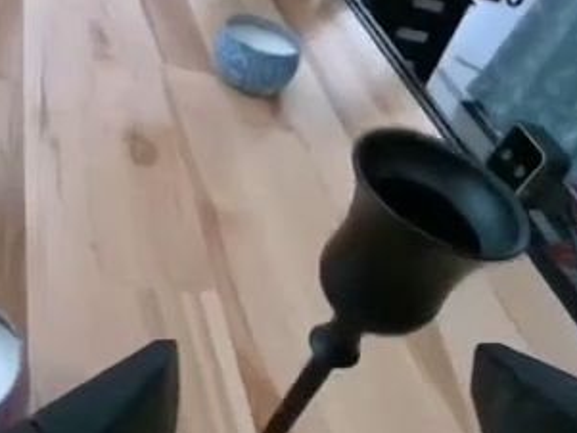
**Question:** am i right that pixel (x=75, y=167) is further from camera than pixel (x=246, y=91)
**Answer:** no

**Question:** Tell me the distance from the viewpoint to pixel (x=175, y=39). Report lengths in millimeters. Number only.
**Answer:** 496

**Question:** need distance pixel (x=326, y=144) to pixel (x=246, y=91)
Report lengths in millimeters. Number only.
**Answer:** 70

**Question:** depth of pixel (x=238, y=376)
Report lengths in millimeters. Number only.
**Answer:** 273

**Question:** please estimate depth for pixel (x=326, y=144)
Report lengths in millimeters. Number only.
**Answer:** 452

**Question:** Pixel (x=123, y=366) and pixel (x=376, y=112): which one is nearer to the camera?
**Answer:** pixel (x=123, y=366)

